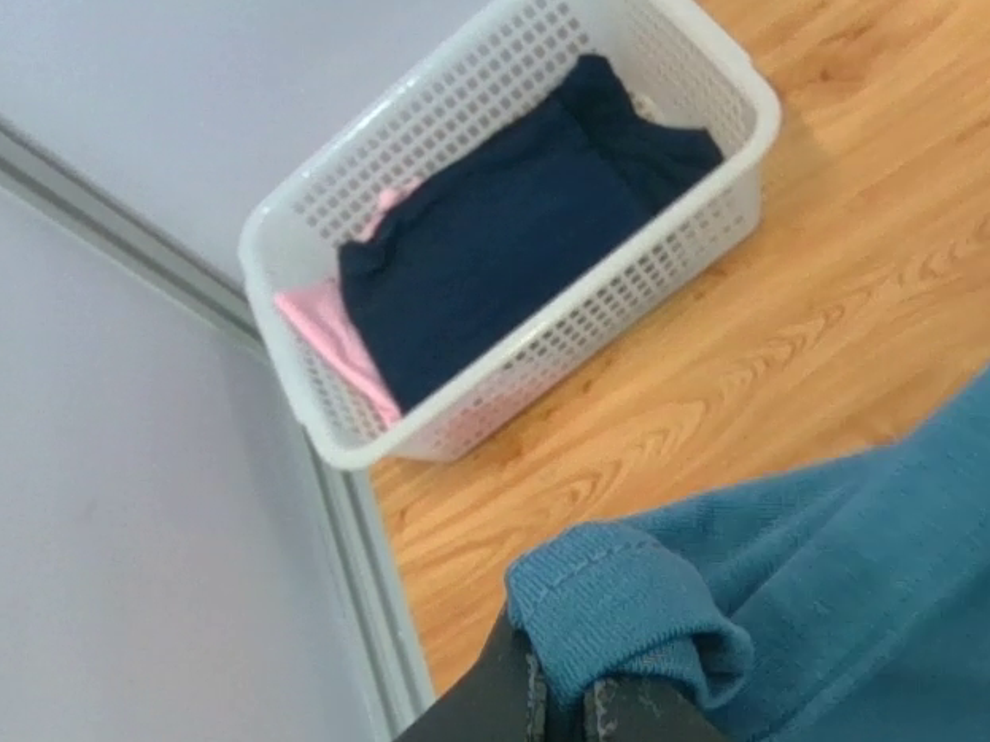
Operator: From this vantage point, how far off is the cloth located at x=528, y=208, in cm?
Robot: It's roughly 72.8 centimeters from the lens.
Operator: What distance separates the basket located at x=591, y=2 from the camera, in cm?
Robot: That's 72.3 centimeters.
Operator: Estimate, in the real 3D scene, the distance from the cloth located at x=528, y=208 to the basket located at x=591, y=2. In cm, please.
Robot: Roughly 15.2 centimeters.
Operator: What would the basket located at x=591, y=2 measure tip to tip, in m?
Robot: About 0.356 meters.
